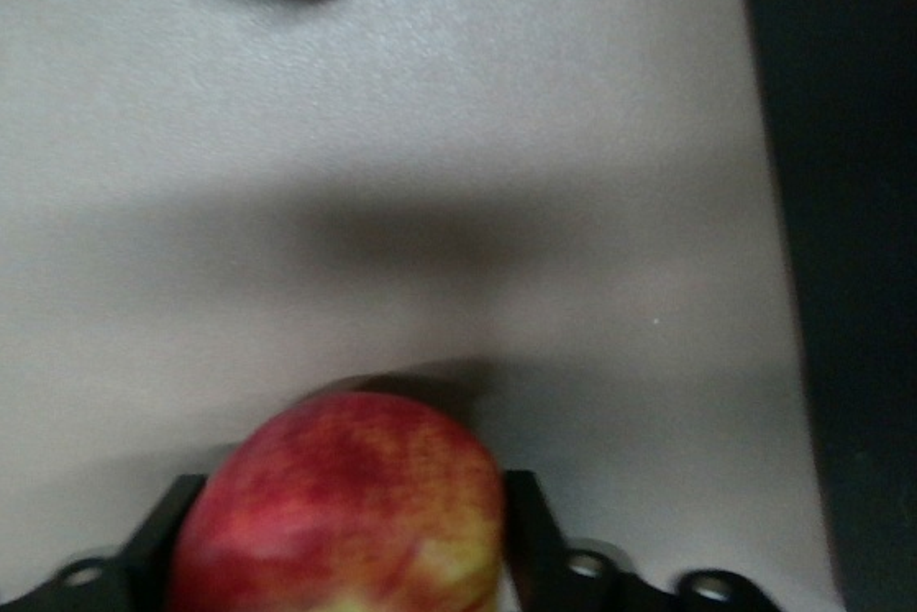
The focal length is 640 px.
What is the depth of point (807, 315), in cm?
15.5
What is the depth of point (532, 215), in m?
0.153
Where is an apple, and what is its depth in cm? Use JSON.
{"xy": [350, 525], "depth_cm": 11.1}
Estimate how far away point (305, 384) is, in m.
0.163
